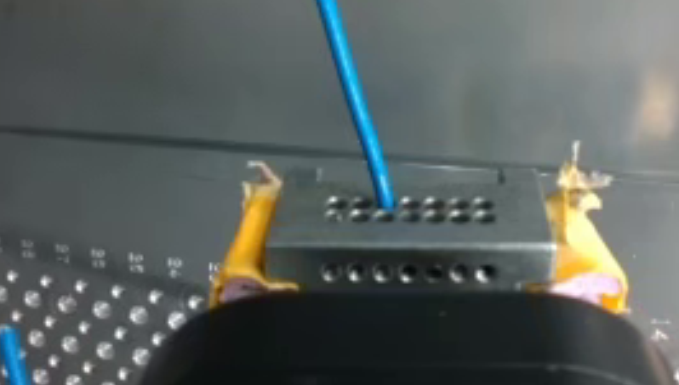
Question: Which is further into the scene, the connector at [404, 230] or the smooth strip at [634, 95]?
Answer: the smooth strip

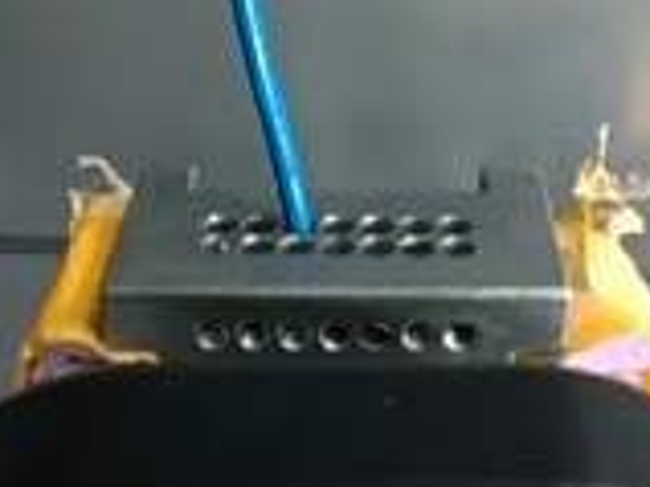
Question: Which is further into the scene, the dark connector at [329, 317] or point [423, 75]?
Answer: point [423, 75]

